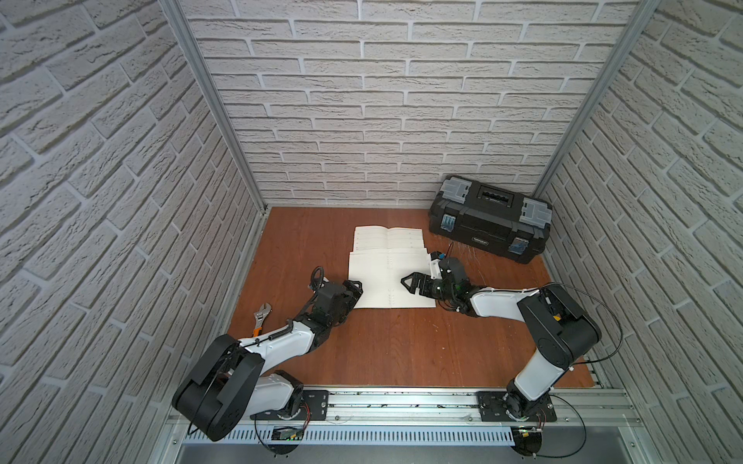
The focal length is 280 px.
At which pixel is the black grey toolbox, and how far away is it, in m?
(508, 225), 0.949 m
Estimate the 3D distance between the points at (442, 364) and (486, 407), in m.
0.150
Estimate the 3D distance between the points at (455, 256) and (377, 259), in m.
0.310
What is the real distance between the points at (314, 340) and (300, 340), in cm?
5.6
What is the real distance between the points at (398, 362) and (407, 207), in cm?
65.8
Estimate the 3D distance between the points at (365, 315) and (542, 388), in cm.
51.6
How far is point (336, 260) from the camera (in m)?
1.060
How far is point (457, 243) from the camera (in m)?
1.115
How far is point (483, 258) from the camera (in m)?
1.073
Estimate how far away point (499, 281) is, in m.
0.989
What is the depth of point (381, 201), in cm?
124.2
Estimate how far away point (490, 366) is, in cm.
82.9
